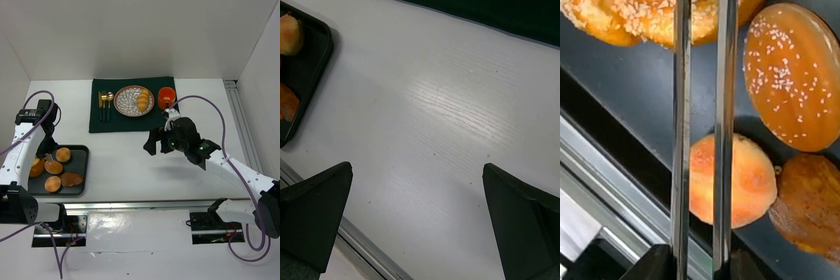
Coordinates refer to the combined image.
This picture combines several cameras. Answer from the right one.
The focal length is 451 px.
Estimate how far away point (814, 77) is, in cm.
23.3
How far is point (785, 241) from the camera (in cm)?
33.0
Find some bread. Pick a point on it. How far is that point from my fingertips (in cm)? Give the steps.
Where the fingertips would meet: at (699, 257), depth ~ 14.9 cm
Bread: at (797, 75), depth ~ 23.1 cm
Forward = object depth - fingertip depth = 23.1 - 14.9 = 8.2 cm
Right of the fingertips ~ 4.7 cm
Down from the fingertips ~ -8.5 cm
Total distance = sqrt(forward**2 + right**2 + down**2) = sqrt(8.2**2 + 4.7**2 + (-8.5)**2) = 12.7 cm
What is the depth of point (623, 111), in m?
0.324
